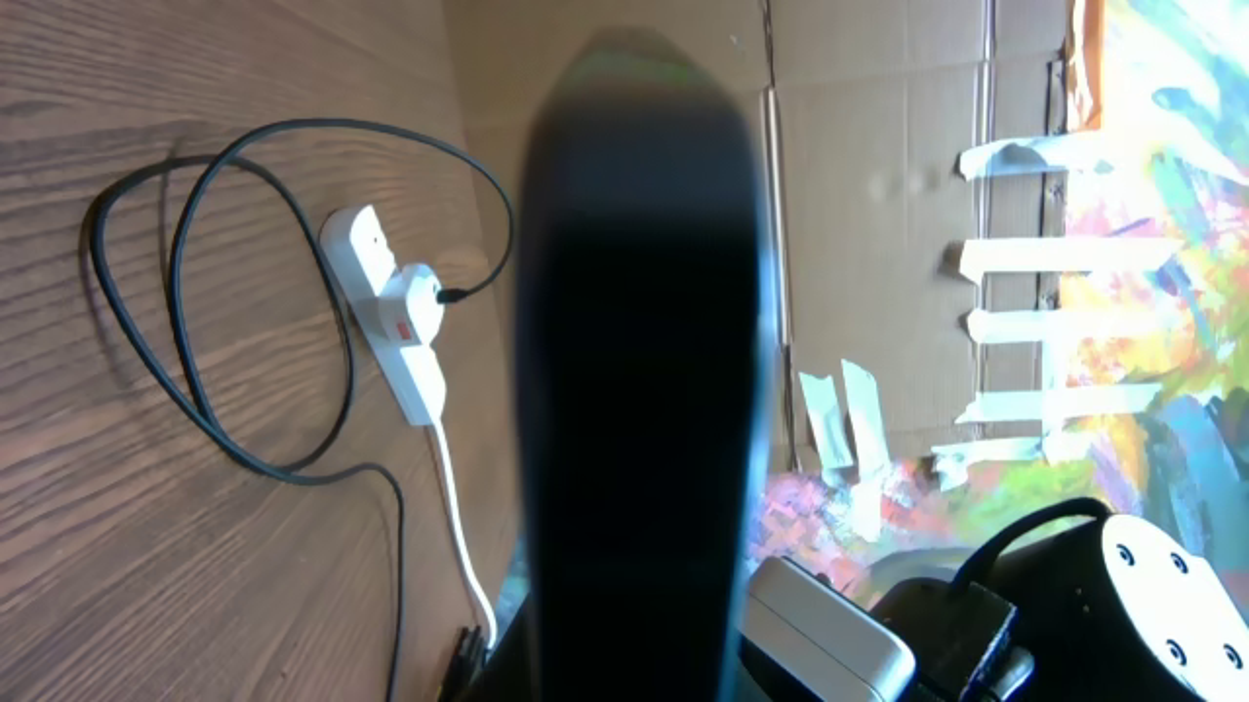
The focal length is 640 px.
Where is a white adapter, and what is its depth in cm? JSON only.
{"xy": [393, 295], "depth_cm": 48.6}
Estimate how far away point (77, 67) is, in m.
0.269
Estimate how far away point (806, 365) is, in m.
1.019
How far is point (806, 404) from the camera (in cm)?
104.0
